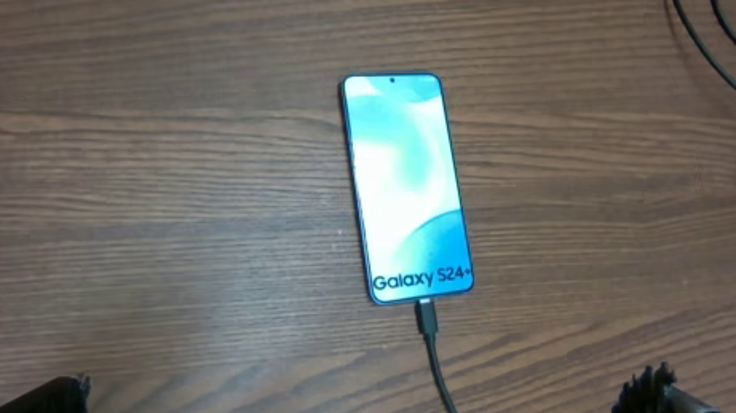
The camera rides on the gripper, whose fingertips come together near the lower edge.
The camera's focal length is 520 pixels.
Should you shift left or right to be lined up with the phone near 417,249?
Right for the phone near 417,249.
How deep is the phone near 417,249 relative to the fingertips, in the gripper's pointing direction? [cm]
23.6 cm ahead.
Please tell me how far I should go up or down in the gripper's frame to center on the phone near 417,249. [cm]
You'd move 9.7 cm down.
